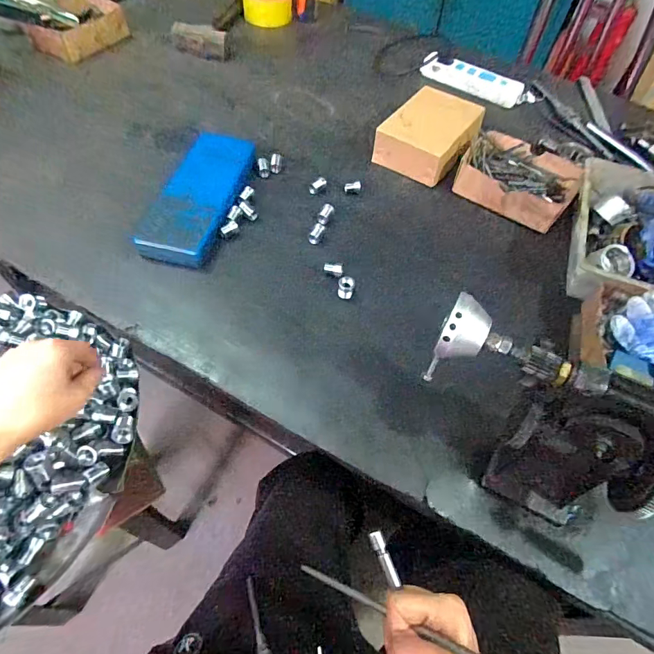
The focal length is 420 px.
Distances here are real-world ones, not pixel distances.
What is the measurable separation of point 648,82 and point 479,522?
77.34 inches

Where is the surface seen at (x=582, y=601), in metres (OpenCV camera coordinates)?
(0.228, 0.244, 0.376)

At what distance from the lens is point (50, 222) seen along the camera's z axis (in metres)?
0.569

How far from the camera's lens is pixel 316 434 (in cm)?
44.8

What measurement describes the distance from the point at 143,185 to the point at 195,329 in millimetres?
249

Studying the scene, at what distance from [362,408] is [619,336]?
320 mm

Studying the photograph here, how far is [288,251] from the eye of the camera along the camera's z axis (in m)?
0.574

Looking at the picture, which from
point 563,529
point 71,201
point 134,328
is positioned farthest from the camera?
point 71,201

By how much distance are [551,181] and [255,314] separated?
0.507 meters

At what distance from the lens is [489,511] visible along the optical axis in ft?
1.344

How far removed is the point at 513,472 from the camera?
1.379 feet

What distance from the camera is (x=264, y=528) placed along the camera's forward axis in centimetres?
52.0

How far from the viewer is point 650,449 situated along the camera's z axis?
12.33 inches

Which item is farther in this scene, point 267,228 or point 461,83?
point 461,83

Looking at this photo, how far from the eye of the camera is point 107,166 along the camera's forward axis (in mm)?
627

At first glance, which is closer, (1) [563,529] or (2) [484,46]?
(1) [563,529]

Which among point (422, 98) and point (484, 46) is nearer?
point (422, 98)

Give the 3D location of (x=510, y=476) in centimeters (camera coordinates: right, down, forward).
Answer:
(18.4, 14.9, 42.1)

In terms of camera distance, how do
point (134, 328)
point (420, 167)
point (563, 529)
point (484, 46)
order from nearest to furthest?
1. point (563, 529)
2. point (134, 328)
3. point (420, 167)
4. point (484, 46)

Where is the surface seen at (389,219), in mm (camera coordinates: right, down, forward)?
(91, -158, 622)

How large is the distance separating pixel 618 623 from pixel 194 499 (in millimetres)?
792

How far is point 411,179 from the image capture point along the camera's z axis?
2.205ft

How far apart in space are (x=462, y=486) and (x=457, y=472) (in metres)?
0.013
